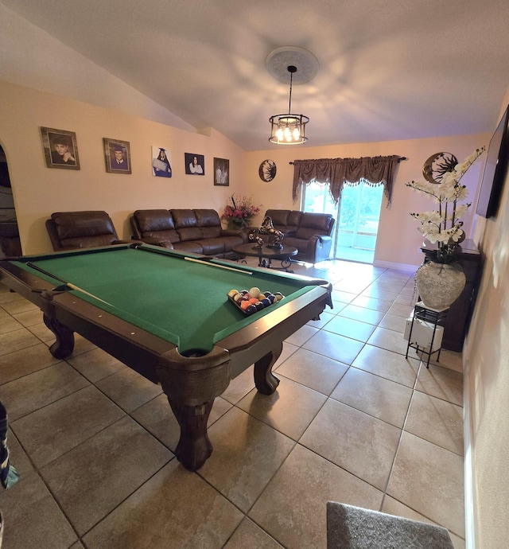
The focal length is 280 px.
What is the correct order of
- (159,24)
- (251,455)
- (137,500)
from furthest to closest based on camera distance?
(159,24)
(251,455)
(137,500)

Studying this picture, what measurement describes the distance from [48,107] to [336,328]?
4732 mm

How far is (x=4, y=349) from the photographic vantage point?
2494 mm

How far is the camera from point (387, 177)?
212 inches

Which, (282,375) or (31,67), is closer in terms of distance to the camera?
(282,375)

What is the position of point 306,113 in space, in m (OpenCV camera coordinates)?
(0.90, -2.78, 4.85)

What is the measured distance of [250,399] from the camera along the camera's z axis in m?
1.99

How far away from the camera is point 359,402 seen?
6.44 feet

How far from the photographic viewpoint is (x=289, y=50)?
10.5 ft

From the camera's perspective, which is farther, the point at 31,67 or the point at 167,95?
the point at 167,95

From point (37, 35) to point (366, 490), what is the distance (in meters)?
5.93

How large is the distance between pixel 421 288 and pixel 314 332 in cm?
108

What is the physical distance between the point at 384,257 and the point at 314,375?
435cm

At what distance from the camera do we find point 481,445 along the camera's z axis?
4.11 ft

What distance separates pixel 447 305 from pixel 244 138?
563 cm

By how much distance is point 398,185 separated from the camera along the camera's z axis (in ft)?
17.8

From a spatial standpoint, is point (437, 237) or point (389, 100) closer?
point (437, 237)

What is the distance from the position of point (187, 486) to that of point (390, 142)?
6.08m

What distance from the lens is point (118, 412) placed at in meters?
1.82

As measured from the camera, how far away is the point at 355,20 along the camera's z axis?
2.65 meters

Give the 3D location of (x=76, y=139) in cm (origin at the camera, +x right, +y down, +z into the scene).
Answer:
(-263, -199, 416)

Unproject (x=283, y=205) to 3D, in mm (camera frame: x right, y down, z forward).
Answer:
(712, -1687, 6898)

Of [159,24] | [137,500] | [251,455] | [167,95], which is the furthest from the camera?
[167,95]
